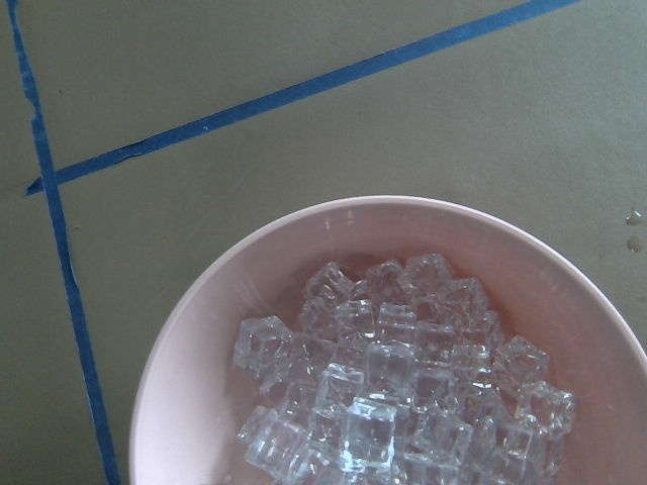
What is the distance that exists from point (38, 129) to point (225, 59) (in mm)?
140

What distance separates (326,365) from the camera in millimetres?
234

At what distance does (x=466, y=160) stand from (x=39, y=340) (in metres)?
0.30

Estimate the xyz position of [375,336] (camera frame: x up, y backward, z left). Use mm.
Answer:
(-48, -235, -26)

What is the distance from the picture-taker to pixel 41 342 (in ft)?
1.01

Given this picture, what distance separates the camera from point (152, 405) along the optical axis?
0.637ft

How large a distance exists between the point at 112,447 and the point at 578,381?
0.27 meters

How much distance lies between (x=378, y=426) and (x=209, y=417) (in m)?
0.09

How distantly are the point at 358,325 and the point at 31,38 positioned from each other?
0.30m

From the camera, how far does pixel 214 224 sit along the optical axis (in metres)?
0.30

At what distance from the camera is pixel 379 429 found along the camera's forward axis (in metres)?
0.20

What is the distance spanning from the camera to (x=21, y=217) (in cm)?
31.7

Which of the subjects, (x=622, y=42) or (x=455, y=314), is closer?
(x=455, y=314)

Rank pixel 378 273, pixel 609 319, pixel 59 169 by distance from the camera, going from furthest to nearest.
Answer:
pixel 59 169
pixel 378 273
pixel 609 319

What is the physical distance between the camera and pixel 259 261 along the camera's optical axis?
20.4cm

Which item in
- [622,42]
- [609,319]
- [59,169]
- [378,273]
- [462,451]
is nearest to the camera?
[609,319]

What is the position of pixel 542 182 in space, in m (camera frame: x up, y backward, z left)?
(0.034, -0.269, -0.125)

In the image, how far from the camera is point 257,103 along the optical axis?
29.9cm

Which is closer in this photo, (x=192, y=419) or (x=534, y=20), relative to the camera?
(x=192, y=419)

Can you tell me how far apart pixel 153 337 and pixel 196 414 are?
9.1 centimetres

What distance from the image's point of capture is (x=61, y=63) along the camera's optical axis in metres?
0.32

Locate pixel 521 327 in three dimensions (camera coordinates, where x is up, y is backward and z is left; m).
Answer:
(-0.042, -0.228, -0.096)
